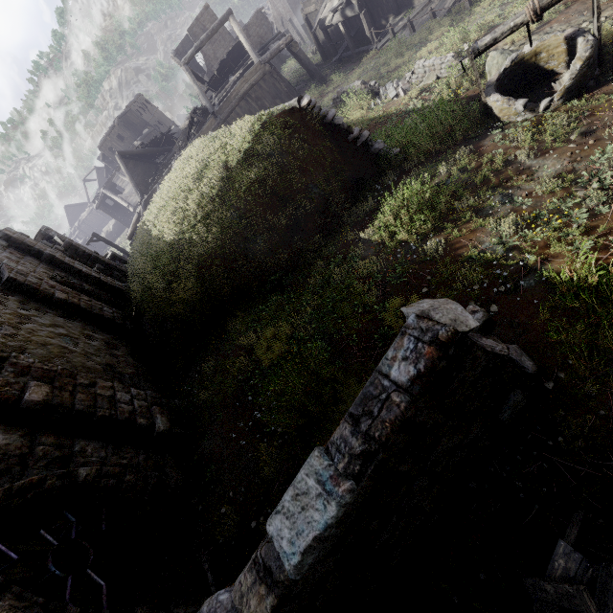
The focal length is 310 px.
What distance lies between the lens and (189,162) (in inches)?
397

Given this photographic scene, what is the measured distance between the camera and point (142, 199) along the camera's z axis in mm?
25188

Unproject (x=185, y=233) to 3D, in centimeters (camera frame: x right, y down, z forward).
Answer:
(-320, -193, 809)

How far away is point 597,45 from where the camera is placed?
620cm

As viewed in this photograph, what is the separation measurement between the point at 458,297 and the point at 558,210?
7.26ft

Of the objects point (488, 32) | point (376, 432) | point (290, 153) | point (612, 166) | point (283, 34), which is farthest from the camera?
point (283, 34)

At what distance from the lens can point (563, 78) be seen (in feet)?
20.7

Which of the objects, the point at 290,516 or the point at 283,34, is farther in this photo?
the point at 283,34

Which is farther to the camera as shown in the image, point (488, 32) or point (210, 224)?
point (488, 32)

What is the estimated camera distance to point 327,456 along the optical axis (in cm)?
237

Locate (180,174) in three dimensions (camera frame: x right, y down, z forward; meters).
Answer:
(-4.22, -4.41, 10.27)

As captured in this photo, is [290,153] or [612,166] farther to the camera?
[290,153]

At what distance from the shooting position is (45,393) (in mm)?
4609

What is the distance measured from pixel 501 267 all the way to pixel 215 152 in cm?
790

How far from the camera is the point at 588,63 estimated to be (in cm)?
613

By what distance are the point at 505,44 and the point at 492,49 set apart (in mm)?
513

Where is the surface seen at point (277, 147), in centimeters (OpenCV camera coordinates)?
(-73, -398, 769)

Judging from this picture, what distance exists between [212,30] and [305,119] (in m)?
21.8

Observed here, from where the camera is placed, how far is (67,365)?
636 centimetres

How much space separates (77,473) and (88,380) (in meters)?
2.04

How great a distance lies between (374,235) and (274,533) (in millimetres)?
6220

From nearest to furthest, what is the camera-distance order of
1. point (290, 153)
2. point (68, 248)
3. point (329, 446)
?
point (329, 446) → point (290, 153) → point (68, 248)

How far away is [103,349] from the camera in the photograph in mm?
7992
